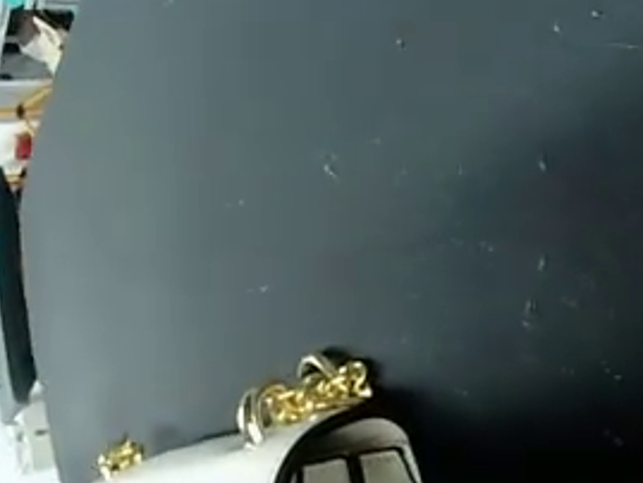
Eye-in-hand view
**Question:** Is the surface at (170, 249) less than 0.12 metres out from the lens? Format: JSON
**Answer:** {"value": false}

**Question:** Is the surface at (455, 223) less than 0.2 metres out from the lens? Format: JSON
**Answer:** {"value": true}

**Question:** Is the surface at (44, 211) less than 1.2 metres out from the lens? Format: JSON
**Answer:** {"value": true}

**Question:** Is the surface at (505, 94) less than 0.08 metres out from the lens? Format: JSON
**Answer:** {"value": false}

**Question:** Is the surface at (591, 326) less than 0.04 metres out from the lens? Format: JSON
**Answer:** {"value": false}

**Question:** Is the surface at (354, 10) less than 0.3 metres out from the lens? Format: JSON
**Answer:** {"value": true}

